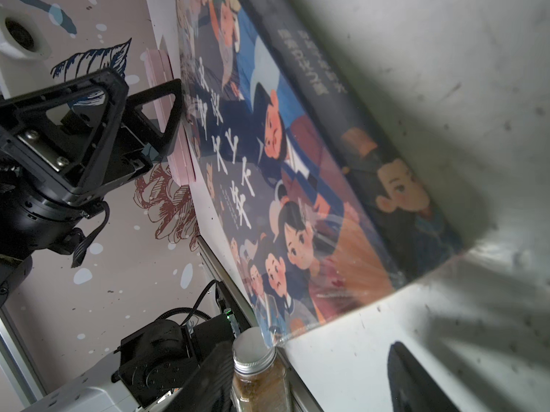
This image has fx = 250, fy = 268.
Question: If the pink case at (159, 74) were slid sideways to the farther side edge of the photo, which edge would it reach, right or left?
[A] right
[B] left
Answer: A

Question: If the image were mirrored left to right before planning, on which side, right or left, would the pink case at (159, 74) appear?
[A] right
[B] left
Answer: A

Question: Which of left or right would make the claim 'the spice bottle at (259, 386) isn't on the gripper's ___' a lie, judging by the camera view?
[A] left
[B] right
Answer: A

